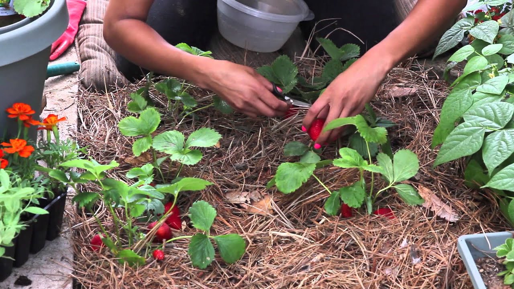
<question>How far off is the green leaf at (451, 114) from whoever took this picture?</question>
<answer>about 1.25 m</answer>
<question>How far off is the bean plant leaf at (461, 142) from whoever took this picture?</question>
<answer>about 1.20 m</answer>
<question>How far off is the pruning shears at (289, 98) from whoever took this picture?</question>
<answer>about 1.36 m</answer>
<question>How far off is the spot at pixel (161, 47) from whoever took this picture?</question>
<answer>about 1.32 m</answer>
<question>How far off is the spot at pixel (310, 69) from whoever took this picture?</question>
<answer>about 1.58 m</answer>
